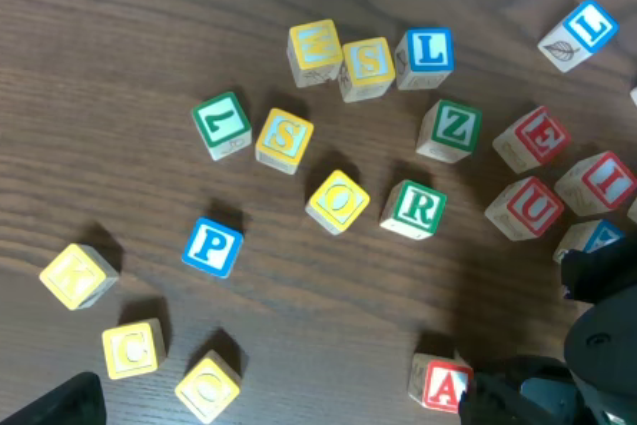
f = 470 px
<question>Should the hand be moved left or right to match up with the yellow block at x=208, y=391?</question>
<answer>Left</answer>
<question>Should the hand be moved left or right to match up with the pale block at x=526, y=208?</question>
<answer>Right</answer>
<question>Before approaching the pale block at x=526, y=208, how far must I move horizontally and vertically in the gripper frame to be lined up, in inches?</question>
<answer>6.4 in right / 1.7 in down</answer>
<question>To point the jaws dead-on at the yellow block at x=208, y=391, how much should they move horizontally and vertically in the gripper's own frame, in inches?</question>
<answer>1.7 in left / 5.4 in down</answer>
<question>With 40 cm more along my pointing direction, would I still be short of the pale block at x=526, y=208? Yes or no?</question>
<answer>No</answer>
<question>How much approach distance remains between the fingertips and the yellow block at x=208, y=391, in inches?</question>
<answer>5.6 in</answer>
